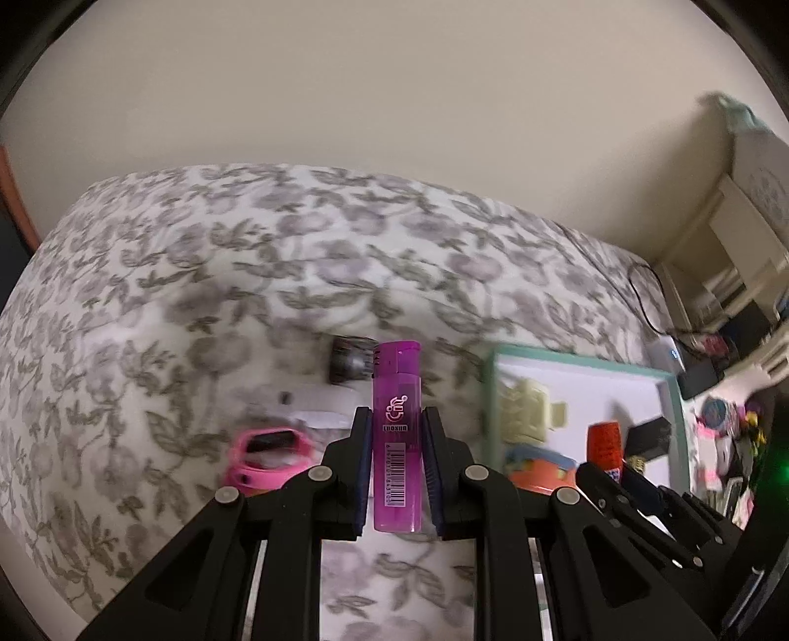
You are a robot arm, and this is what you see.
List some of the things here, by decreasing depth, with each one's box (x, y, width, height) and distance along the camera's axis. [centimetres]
white tray: [485, 345, 205, 149]; 27.7 cm
beige plastic toy: [500, 378, 67, 67]; 22.4 cm
white plastic object: [256, 384, 110, 45]; 19.6 cm
pink plastic object: [224, 427, 91, 70]; 16.6 cm
red bottle: [587, 421, 36, 62]; 15.1 cm

